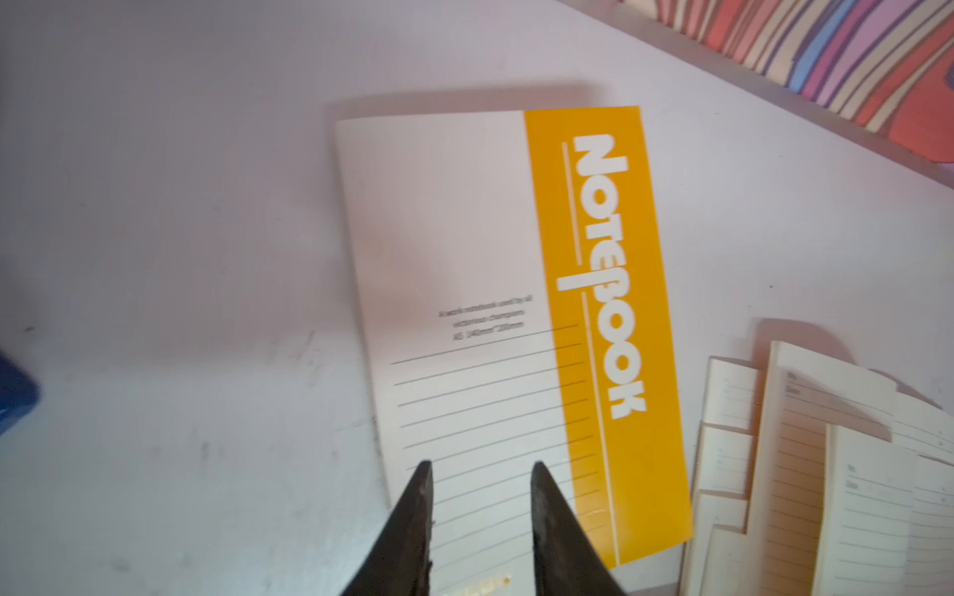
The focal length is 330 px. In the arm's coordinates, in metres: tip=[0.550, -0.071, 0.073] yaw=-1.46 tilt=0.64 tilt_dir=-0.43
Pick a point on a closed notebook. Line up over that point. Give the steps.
Closed notebook: pixel (495, 288)
Going straight down, the gripper lands at: (433, 425)
Error right in the picture ≈ 0.028 m
Error up in the picture ≈ 0.057 m
Picture right, in the arm's axes = (cos(yaw), sin(yaw)) = (cos(-1.46), sin(-1.46)) = (0.111, -0.994)
Picture up, in the arm's axes = (-sin(yaw), cos(yaw)) = (0.994, 0.111)
Move = error right * picture right + error up * picture up = 0.028 * (0.111, -0.994) + 0.057 * (0.994, 0.111) = (0.060, -0.022) m
New position = tip + move = (0.550, -0.071) + (0.060, -0.022) = (0.610, -0.093) m
Length of the move = sqrt(0.060^2 + (-0.022)^2) = 0.064 m
Lined up before moving (within 0.02 m)? 0.064 >= 0.02, so no
